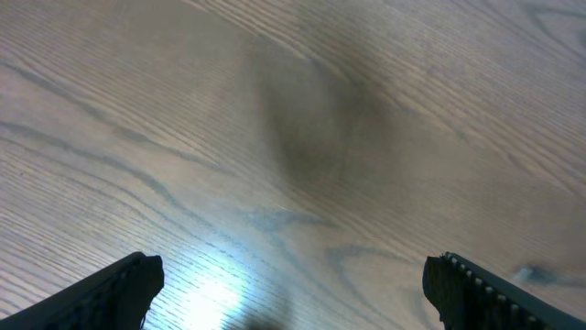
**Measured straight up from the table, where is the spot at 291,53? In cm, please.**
0.0

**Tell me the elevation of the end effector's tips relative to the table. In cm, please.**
26.9

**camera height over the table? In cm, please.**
36.9

